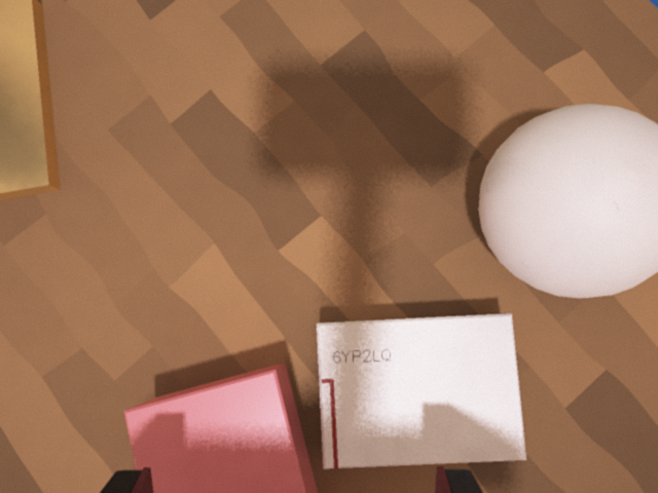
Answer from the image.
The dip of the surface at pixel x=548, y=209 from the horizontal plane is 38 deg.
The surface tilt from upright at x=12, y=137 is 90 deg.
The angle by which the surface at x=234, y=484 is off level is 0 deg.
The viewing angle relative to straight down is 8 deg.
